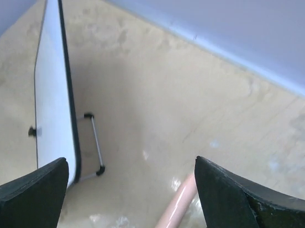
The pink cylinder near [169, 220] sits 10.8 inches from the gripper's fingertips.
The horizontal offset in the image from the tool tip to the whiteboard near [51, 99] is 5.3 inches left.
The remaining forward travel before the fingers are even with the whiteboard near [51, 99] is 7.7 inches.
